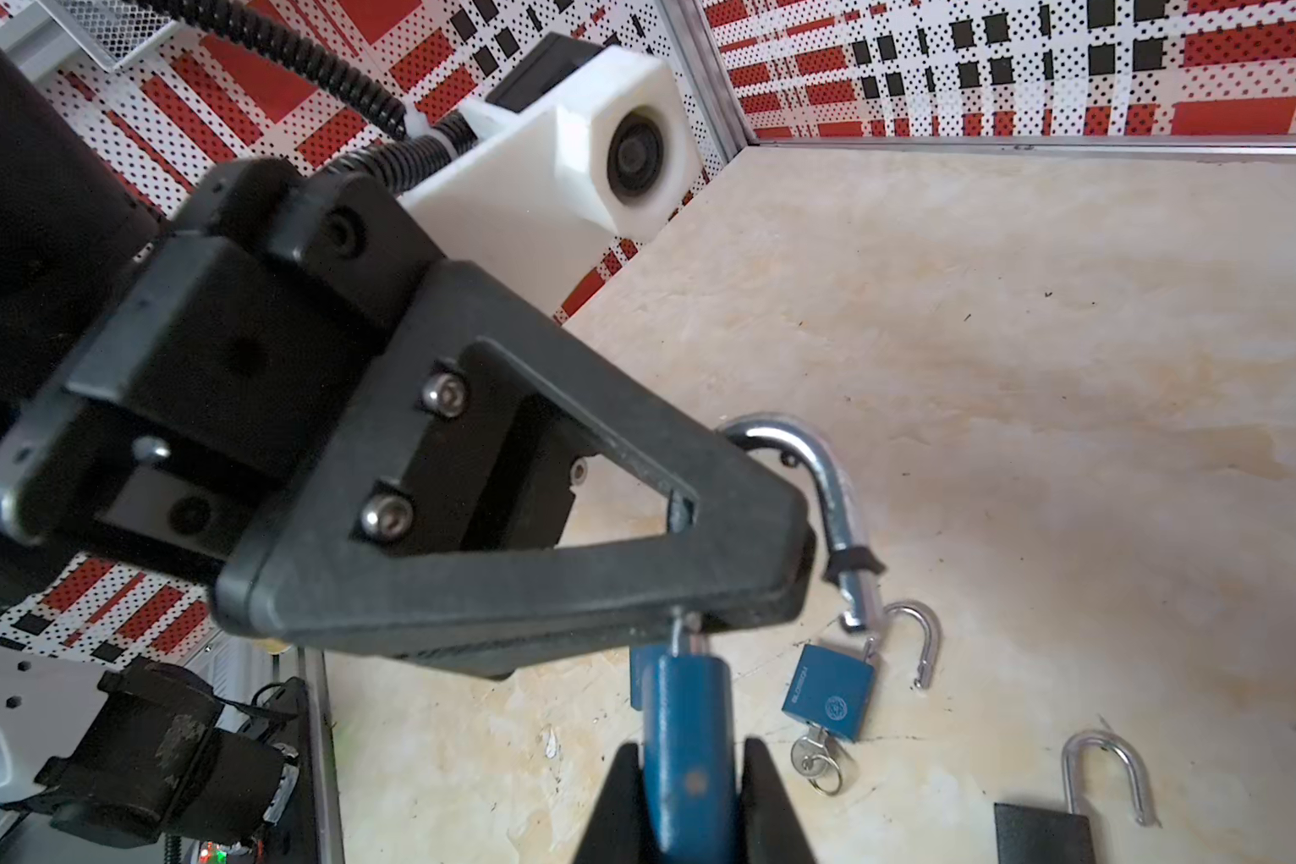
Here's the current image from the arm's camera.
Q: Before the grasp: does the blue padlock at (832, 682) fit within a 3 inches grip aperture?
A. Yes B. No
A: A. Yes
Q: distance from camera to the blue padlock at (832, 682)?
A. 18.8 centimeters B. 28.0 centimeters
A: B. 28.0 centimeters
